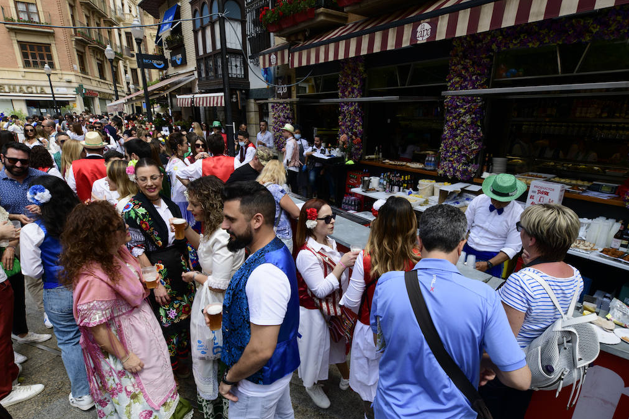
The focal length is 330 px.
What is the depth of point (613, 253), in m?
4.375
